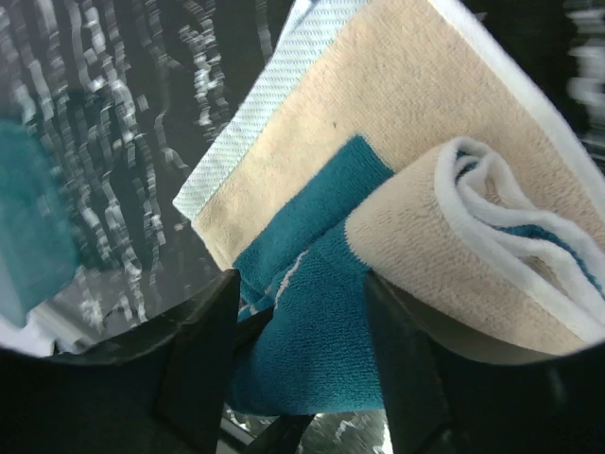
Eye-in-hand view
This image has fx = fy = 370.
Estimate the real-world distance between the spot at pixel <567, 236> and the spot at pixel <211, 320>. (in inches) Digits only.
4
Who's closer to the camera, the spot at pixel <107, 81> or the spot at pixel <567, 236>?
spot at pixel <567, 236>
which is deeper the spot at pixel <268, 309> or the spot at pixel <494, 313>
spot at pixel <268, 309>
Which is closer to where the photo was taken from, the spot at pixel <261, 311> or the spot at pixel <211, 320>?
spot at pixel <211, 320>
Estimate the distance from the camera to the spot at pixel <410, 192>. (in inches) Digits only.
5
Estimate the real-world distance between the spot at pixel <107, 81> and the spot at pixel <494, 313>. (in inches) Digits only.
12
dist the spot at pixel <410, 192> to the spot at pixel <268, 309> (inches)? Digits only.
4
